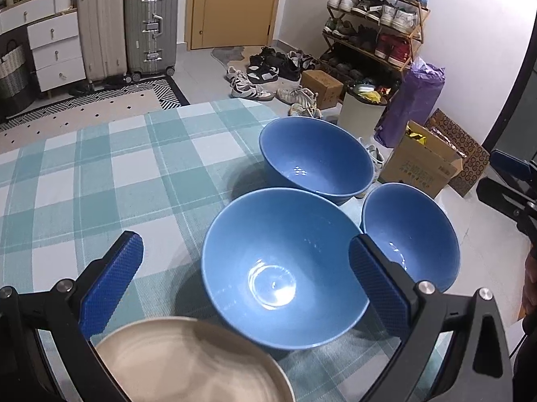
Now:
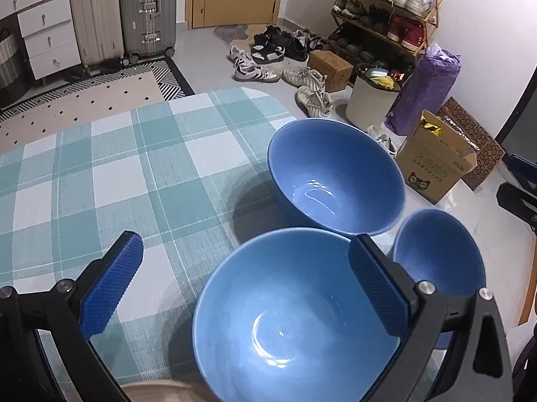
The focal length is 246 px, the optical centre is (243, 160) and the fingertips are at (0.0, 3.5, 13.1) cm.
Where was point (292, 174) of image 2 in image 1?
[281, 161]
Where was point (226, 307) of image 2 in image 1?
[224, 259]
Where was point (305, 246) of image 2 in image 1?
[290, 205]
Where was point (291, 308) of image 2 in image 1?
[282, 263]
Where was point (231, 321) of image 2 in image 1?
[229, 271]
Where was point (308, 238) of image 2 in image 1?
[292, 198]
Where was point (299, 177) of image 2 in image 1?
[287, 164]
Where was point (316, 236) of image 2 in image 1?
[298, 196]
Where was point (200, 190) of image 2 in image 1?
[204, 175]
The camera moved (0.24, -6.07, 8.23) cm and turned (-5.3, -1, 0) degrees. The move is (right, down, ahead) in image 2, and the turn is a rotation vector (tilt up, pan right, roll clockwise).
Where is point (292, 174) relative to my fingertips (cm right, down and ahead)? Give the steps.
Same point in image 1: (281, 161)
Lens distortion: small
Without the rotation = (281, 161) rotated by (5.3, 1, 0) degrees = (286, 138)
Shift in y = 138 - 174 = -36 px
Pixels from centre = 138 - 160 = -22 px
Depth = (focal length × move down - pixels from centre × move ahead) / shift = (246 × (-6.07) - (-22) × 8.23) / (-36) = (-1493.22 - (-181.06)) / (-36) = -1312.16 / (-36) = 36.4 cm
Right of the camera ≈ 7.4 cm
Down from the camera ≈ 2.1 cm
From the fingertips = (right, down, depth) - fingertips = (7.4, 2.1, 36.4) - (0.0, 3.5, 13.1) = (7.4, -1.4, 23.3) cm
Would closing now pinch that exact spot? no
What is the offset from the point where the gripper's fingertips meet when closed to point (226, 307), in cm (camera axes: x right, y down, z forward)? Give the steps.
Same point in image 1: (224, 259)
Lens distortion: too large to triangulate
Estimated depth ≈ 21.0 cm
Right of the camera ≈ -1.7 cm
Down from the camera ≈ 14.4 cm
From the fingertips = (right, down, depth) - fingertips = (-1.7, 14.4, 21.0) - (0.0, 3.5, 13.1) = (-1.7, 10.9, 7.9) cm
Would closing now pinch that exact spot? no
